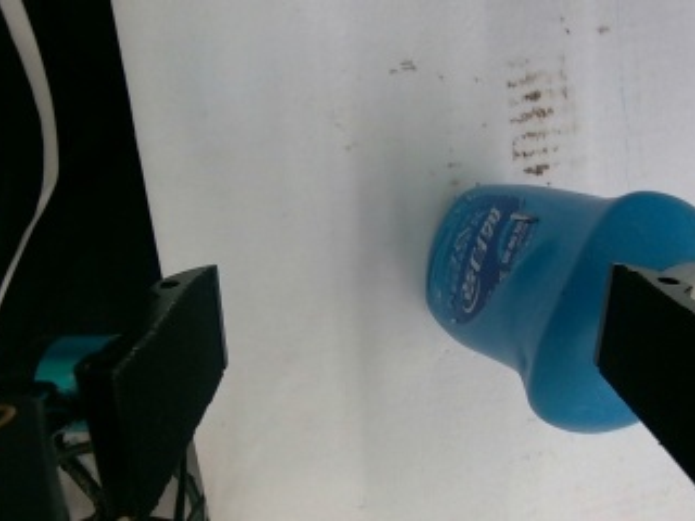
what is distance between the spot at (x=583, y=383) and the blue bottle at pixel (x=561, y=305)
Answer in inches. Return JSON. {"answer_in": 1.1}
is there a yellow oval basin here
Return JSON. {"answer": false}
